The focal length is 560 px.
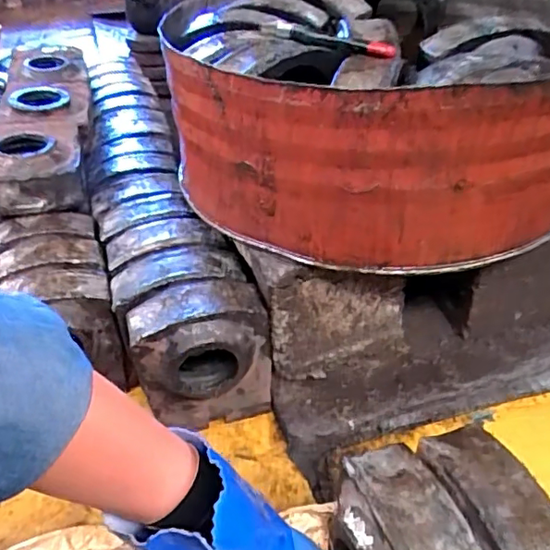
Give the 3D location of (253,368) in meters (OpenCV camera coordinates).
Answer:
(-0.026, 0.111, 0.660)

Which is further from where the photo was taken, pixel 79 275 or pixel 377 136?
pixel 79 275

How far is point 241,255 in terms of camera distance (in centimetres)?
70.6

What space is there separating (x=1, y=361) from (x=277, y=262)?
39.7 cm

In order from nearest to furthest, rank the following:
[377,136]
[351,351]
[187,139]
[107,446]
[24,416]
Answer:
[24,416] → [107,446] → [377,136] → [187,139] → [351,351]

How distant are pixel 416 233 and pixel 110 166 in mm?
534

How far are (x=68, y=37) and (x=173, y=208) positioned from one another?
2.153m

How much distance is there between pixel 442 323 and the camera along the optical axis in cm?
78.9

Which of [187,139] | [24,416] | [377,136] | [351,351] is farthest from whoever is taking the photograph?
[351,351]

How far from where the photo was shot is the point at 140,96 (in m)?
1.186

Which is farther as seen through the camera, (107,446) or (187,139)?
(187,139)

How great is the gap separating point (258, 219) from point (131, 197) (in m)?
0.274

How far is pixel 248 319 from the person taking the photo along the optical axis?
61.1 centimetres

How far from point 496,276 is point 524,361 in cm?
12.2

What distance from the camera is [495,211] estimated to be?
1.893 ft

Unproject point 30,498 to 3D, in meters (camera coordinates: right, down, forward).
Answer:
(-0.277, 0.252, 0.615)

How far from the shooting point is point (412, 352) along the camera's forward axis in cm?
74.6

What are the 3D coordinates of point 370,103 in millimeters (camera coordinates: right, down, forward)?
(82, -149, 487)

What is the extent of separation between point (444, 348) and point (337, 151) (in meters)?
0.350

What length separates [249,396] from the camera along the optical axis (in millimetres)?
682

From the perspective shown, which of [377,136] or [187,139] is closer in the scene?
[377,136]

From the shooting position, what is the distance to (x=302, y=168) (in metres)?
0.541

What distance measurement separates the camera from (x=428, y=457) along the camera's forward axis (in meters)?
0.471
